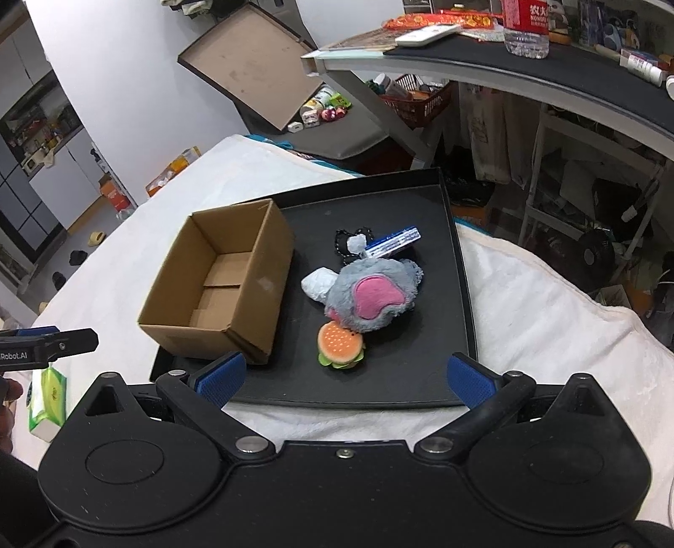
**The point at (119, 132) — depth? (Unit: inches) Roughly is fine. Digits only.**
49

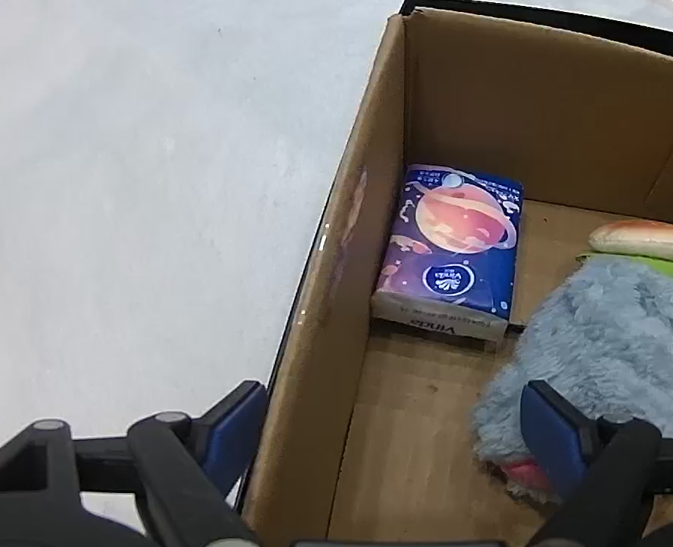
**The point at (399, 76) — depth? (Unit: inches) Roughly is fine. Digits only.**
8

